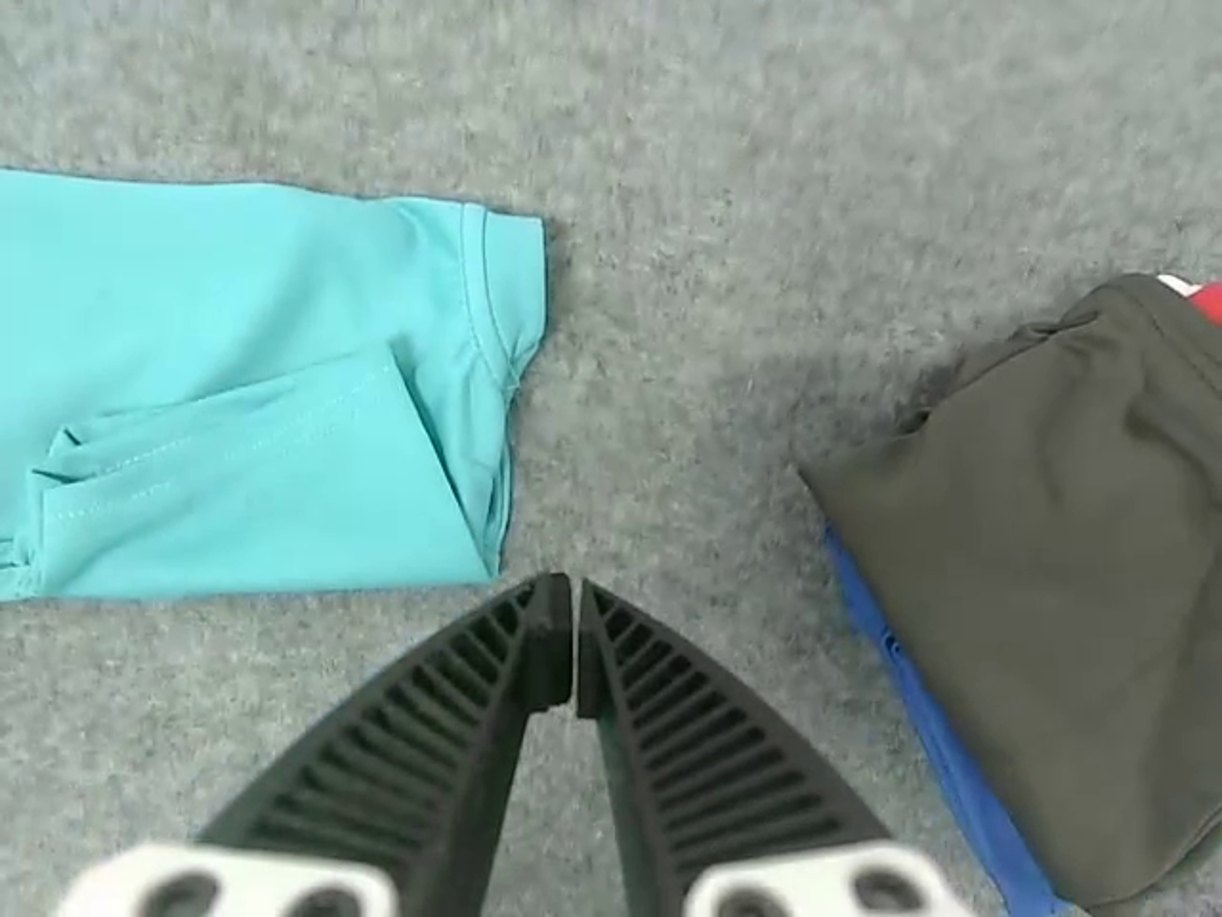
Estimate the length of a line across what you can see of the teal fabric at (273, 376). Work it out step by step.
Real span: about 13.7 cm
Opposite edges: (273, 186), (273, 589)
Span in the image = 589 - 186 = 403 px
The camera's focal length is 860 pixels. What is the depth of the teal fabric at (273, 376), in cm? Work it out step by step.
Depth = focal length * real span / span in the image = 860 * 13.7 / 403 = 29.2 cm
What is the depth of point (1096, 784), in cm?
24.4
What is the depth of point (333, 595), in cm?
28.8
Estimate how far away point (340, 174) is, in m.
0.31
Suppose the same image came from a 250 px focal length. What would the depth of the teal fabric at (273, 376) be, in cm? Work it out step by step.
Depth = focal length * real span / span in the image = 250 * 13.7 / 403 = 8.5 cm
